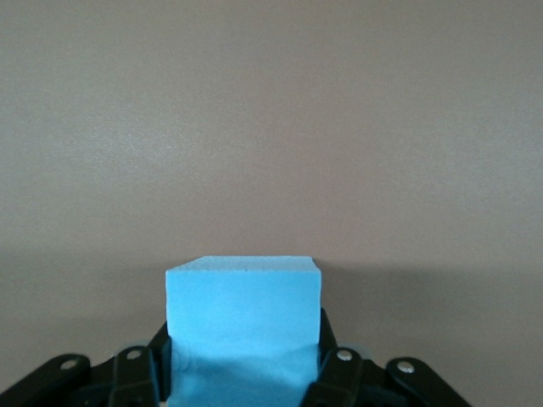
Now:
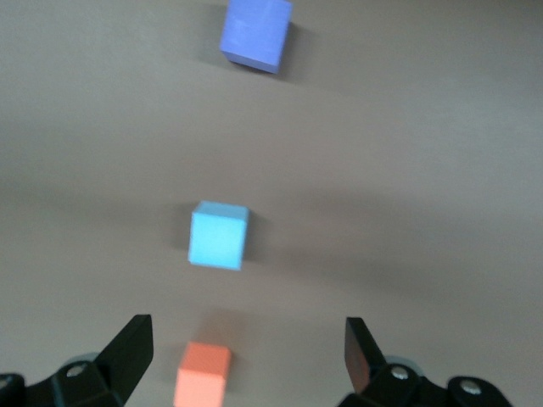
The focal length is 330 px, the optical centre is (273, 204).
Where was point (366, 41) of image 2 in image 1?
out of view
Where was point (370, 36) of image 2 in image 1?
out of view
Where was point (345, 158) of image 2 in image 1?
[506, 111]
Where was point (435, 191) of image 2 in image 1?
out of view
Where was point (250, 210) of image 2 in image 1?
[318, 258]
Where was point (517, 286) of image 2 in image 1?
out of view
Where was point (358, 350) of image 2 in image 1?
on the gripper
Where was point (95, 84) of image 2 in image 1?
out of view
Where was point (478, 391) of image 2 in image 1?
on the gripper
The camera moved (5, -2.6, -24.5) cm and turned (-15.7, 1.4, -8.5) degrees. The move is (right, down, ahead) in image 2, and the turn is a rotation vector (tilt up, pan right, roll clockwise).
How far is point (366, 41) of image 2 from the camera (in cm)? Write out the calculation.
In image 1: out of view, so can't triangulate
Estimated depth ≈ 38.5 cm
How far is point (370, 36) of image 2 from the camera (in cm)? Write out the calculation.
In image 1: out of view, so can't triangulate
Estimated depth ≈ 38.4 cm
